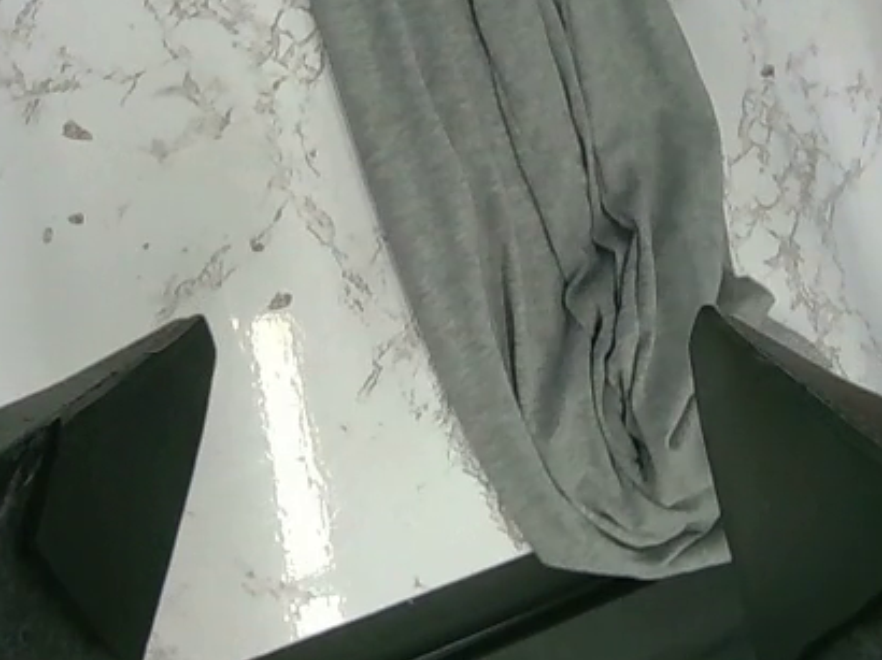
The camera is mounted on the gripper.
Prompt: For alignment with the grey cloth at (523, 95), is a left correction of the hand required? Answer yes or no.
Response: No.

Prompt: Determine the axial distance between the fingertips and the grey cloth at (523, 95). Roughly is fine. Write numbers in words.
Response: Two hundred thirty-eight millimetres.

